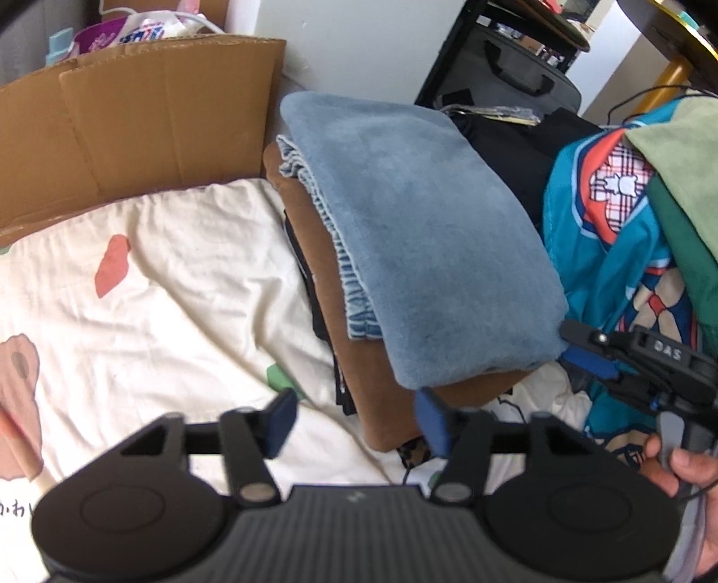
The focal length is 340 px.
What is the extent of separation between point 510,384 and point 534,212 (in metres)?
0.229

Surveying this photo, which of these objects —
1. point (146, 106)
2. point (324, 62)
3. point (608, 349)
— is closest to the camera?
point (608, 349)

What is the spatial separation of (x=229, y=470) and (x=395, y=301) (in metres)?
0.131

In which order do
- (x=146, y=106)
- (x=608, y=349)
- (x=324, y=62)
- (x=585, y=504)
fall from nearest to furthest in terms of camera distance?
(x=585, y=504) < (x=608, y=349) < (x=146, y=106) < (x=324, y=62)

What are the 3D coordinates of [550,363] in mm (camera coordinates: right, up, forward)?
(262, -72, 386)

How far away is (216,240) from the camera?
0.322 metres

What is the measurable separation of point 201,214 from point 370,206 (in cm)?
22.4

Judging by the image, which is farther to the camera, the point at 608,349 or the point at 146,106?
the point at 146,106

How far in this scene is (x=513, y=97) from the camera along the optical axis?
20.51 inches

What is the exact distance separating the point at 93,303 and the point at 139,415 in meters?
0.130

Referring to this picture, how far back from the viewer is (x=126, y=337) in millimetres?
254

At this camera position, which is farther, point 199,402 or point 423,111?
point 423,111

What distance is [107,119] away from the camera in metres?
0.232

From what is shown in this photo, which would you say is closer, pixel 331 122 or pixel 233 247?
pixel 331 122

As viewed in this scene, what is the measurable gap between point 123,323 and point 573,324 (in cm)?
38.2

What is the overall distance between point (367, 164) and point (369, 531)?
0.769 ft

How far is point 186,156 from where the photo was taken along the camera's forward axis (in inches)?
12.50

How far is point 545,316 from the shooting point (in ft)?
0.788

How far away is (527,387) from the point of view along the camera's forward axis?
349mm

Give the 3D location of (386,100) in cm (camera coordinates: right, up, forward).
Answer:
(3.9, 27.7, 37.0)

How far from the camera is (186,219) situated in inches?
12.65

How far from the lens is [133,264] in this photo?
28.3cm

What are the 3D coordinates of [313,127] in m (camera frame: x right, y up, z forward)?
(-0.035, 0.145, 0.232)
